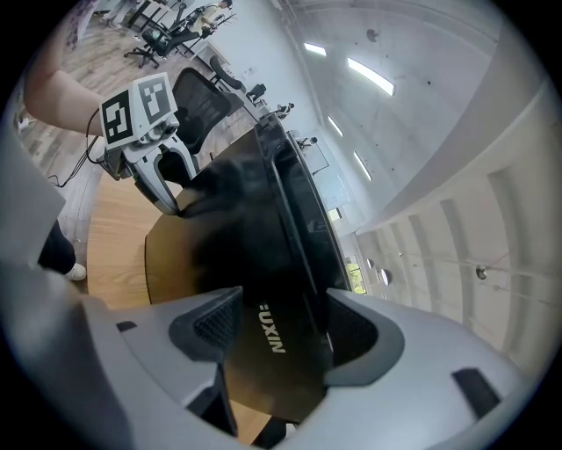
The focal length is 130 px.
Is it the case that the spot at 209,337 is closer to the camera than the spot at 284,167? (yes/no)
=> yes
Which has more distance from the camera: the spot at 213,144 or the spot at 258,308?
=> spot at 213,144
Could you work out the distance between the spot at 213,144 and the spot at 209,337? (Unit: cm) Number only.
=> 292.2
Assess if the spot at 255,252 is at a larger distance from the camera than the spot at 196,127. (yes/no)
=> no
